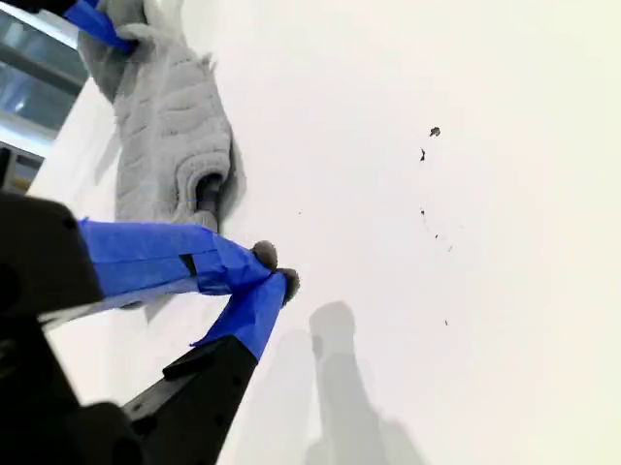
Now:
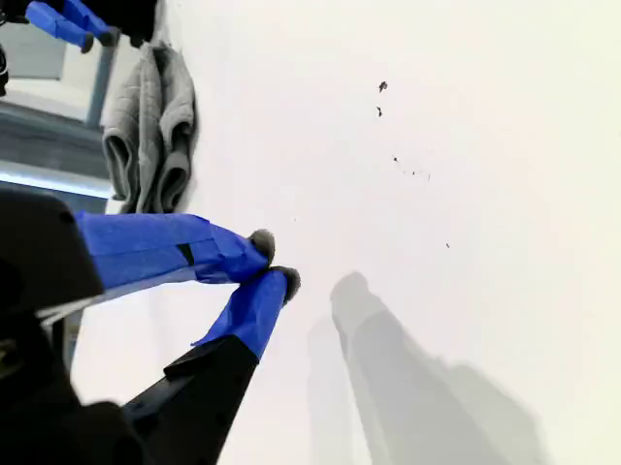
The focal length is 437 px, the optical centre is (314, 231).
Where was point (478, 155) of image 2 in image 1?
[508, 259]
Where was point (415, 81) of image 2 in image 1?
[470, 146]
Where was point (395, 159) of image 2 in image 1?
[422, 212]
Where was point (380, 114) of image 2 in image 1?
[423, 159]
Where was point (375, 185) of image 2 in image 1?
[392, 228]
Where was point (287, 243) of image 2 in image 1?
[282, 235]
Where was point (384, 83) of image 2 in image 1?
[437, 129]
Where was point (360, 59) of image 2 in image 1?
[420, 88]
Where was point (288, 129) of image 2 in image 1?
[319, 117]
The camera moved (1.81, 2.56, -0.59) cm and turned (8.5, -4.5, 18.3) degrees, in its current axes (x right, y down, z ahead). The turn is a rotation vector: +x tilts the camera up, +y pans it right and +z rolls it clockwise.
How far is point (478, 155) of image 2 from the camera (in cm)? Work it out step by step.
In image 1: (508, 259)
Lens distortion: small
Without the rotation = (508, 259) rotated by (-8.5, 4.5, -18.3) degrees = (562, 255)
Shift in y = 255 - 155 = 100 px
Pixels from centre = 255 - 231 = 24 px
Depth = (focal length × move down - pixels from centre × move ahead) / shift = (437 × 2.56 - 24 × (-0.59)) / 100 = (1118.72 - (-14.16)) / 100 = 1132.88 / 100 = 11.3 cm
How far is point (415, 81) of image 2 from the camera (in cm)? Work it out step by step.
In image 1: (470, 146)
Lens distortion: small
Without the rotation = (470, 146) rotated by (-8.5, 4.5, -18.3) degrees = (480, 159)
Shift in y = 159 - 81 = 78 px
Pixels from centre = 159 - 231 = -72 px
Depth = (focal length × move down - pixels from centre × move ahead) / shift = (437 × 2.56 - (-72) × (-0.59)) / 78 = (1118.72 - 42.48) / 78 = 1076.24 / 78 = 13.8 cm
